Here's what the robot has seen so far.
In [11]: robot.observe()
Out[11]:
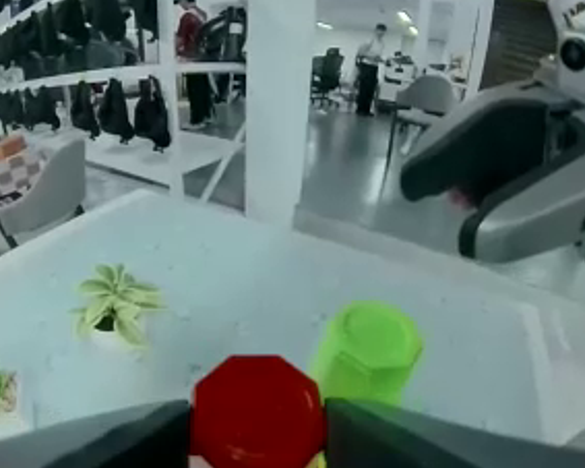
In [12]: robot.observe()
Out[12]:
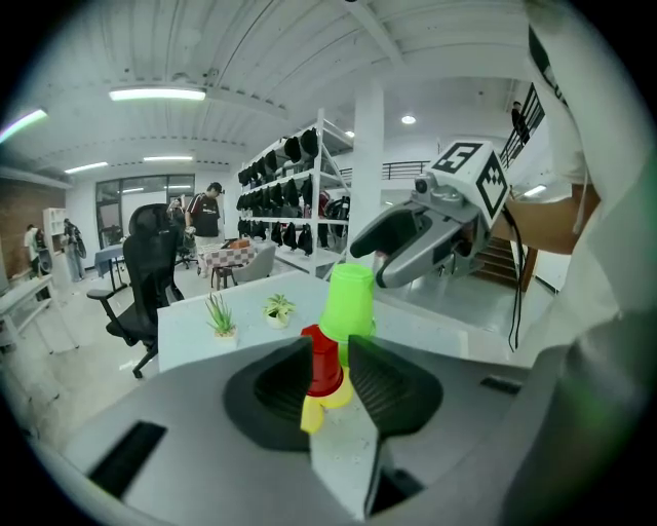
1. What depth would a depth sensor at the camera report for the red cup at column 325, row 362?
~0.155 m
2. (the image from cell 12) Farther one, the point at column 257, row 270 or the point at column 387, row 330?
The point at column 257, row 270
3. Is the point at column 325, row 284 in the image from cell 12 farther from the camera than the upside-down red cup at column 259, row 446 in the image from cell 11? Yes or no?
Yes
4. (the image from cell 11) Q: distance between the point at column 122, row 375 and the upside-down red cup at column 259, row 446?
~0.252 m
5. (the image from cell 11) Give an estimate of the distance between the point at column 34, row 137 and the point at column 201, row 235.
~1.877 m
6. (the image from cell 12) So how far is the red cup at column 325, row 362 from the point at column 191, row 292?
~2.679 m
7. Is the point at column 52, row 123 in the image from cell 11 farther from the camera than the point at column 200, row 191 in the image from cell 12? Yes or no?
No
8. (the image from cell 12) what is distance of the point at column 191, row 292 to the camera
~1.843 m
